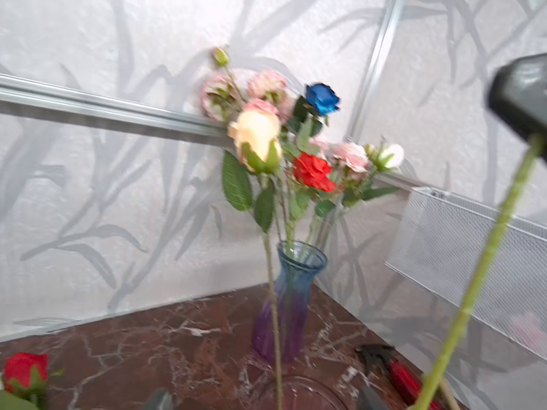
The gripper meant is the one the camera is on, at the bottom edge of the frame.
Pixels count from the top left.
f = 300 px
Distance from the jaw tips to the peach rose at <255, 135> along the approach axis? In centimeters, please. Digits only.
22.8
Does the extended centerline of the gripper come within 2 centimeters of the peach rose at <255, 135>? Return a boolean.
False
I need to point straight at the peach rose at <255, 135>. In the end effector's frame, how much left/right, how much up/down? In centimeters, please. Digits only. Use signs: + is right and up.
(-0.4, 3.6)
